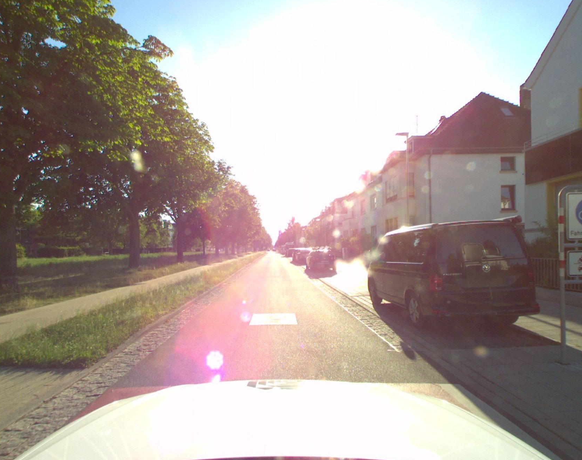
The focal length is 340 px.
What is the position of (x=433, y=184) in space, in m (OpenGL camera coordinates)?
(9.08, 2.81, -22.60)

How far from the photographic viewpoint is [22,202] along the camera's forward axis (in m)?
11.6

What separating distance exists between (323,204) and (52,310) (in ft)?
126

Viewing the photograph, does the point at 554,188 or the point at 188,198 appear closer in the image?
the point at 554,188

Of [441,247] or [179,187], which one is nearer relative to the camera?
[441,247]

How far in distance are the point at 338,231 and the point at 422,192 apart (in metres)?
31.8

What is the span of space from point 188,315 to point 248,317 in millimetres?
1625

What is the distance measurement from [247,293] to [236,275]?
31.4 ft

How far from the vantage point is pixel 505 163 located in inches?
983

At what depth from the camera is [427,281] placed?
601 cm

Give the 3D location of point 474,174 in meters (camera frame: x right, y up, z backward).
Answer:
(11.67, 3.44, -22.74)

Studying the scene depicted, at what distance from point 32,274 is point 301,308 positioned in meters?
14.6

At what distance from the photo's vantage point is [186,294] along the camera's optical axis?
10773 mm

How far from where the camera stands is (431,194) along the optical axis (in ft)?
73.6

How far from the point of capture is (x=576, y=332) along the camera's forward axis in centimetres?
587

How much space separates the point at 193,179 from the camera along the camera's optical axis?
18.4 m

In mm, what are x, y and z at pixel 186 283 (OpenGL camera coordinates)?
(-4426, -2241, -13956)

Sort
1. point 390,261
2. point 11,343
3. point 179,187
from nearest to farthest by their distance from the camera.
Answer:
point 11,343, point 390,261, point 179,187

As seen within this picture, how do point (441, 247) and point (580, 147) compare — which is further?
point (580, 147)

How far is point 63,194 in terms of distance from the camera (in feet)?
43.0

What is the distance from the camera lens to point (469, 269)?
5.84m

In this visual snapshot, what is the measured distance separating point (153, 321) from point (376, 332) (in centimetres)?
461

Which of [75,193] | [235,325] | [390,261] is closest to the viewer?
[235,325]
